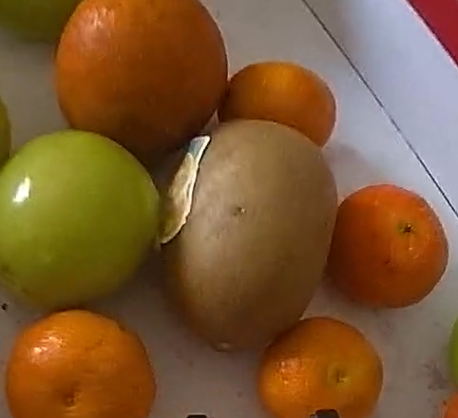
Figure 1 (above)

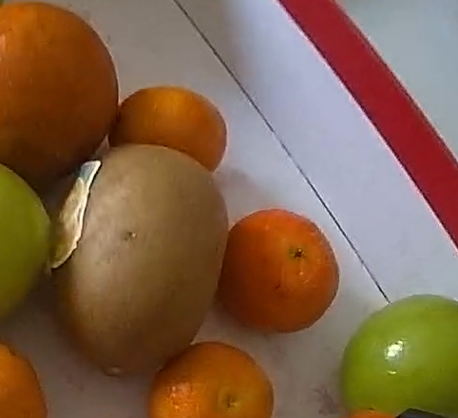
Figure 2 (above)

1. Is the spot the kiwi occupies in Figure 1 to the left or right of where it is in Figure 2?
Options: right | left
right
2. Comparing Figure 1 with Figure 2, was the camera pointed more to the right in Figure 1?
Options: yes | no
no
